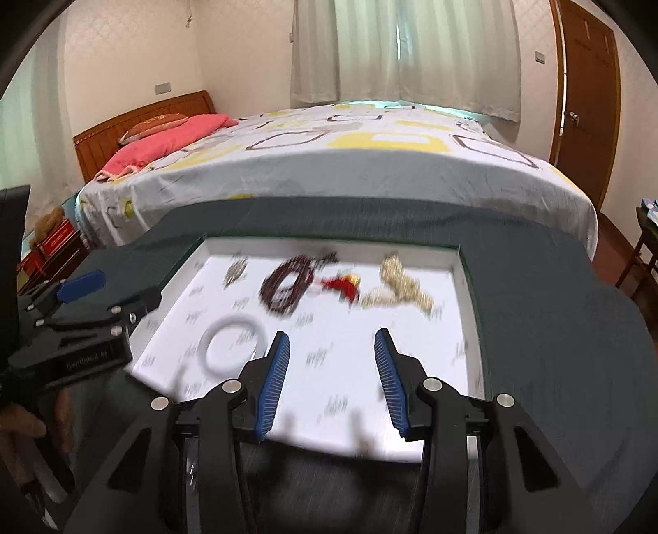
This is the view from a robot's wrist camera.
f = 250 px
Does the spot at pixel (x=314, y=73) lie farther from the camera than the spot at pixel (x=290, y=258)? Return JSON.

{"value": true}

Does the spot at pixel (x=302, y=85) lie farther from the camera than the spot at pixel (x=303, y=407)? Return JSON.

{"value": true}

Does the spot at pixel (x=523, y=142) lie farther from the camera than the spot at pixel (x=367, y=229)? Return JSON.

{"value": true}

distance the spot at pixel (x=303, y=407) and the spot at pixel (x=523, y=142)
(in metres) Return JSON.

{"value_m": 2.13}

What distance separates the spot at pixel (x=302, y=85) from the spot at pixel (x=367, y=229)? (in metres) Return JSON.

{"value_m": 1.71}

